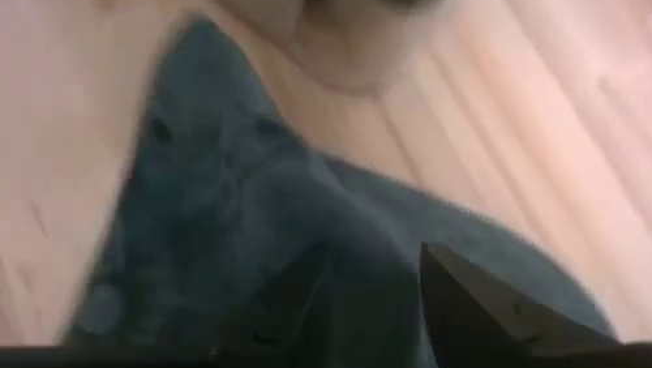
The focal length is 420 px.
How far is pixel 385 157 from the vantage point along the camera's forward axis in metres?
0.181

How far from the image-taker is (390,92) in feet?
0.622

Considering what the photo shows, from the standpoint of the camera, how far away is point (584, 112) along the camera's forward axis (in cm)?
20.3

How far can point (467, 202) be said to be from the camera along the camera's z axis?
0.596 ft

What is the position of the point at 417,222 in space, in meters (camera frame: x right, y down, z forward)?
(0.038, 0.016, 0.172)

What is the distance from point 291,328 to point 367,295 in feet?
0.315

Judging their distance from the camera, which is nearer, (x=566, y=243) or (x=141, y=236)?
(x=141, y=236)

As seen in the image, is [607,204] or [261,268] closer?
[261,268]

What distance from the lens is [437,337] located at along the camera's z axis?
0.300 feet

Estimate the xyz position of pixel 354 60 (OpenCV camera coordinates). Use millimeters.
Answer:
(13, -55, 190)

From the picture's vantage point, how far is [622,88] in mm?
210

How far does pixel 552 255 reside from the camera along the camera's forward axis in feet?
0.594

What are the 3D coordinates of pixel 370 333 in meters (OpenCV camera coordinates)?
(0.016, 0.054, 0.151)

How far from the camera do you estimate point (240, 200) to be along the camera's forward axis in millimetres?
158

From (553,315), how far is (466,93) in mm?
146

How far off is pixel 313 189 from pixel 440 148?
0.064 meters

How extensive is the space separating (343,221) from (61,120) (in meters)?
0.115

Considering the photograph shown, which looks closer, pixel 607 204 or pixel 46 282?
pixel 46 282

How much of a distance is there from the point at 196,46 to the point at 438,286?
0.468 ft

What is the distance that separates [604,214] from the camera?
0.190m

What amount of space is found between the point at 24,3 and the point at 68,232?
9.8 cm
